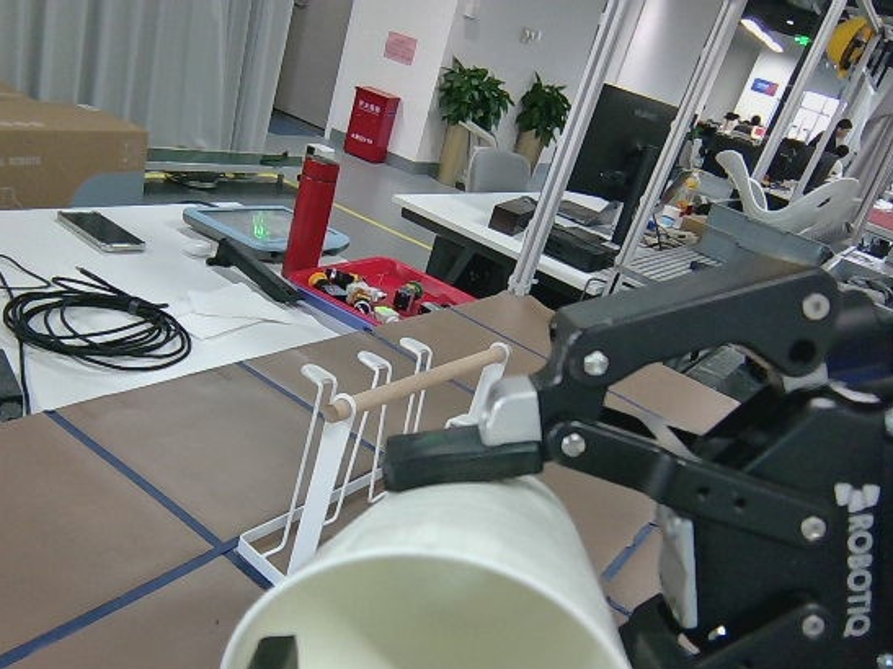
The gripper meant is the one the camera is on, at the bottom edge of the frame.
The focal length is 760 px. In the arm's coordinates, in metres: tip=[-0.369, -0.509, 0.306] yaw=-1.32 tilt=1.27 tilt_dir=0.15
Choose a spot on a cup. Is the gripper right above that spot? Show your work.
Cup: pixel (449, 620)
Going straight down, the gripper lands at: (477, 666)
Gap right in the picture ≈ -0.001 m
Gap up in the picture ≈ 0.027 m
Picture right, in the arm's axes = (cos(yaw), sin(yaw)) = (cos(-1.32), sin(-1.32)) = (0.248, -0.969)
Picture up, in the arm's axes = (-sin(yaw), cos(yaw)) = (0.969, 0.248)
Move = gap right × picture right + gap up × picture up = -0.001 × (0.248, -0.969) + 0.027 × (0.969, 0.248) = (0.026, 0.008) m
New position = tip + move = (-0.369, -0.509) + (0.026, 0.008) = (-0.343, -0.501) m
Distance to move = √(0.026² + 0.008²) = 0.027 m
Lined up (within 0.02 m)? 0.027 ≥ 0.02, so no
